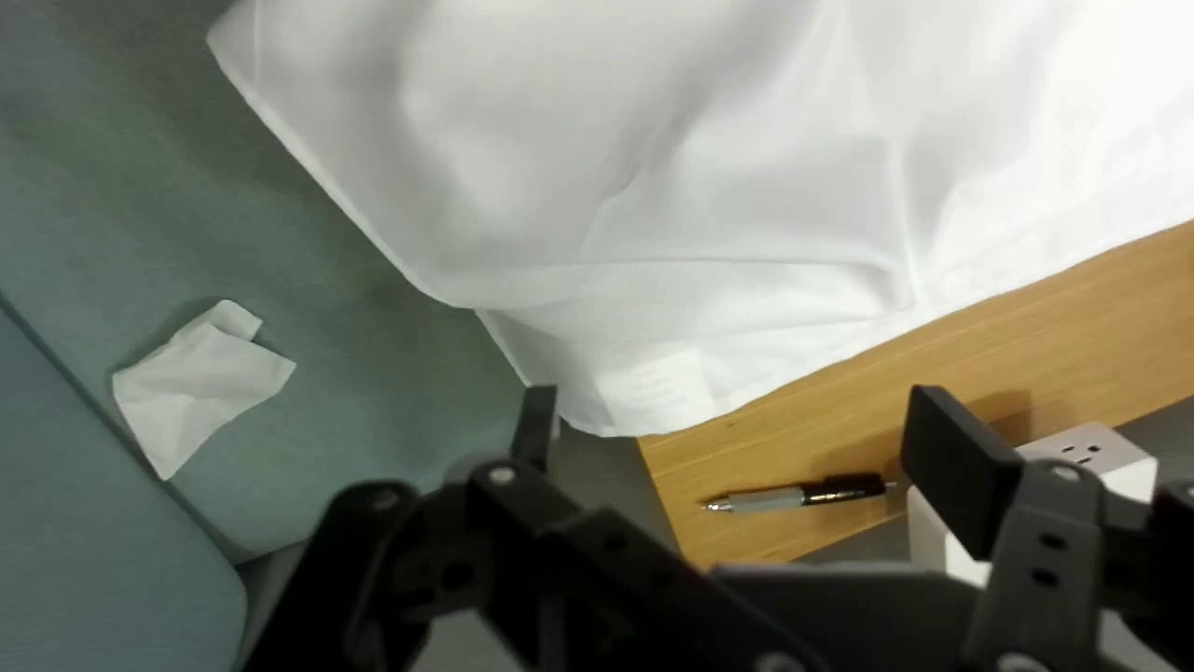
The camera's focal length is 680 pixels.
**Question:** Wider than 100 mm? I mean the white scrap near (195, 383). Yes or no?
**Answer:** Yes

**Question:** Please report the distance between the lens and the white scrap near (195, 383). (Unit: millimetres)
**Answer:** Approx. 601 mm

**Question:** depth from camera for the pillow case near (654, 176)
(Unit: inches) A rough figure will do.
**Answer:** Approx. 13 in

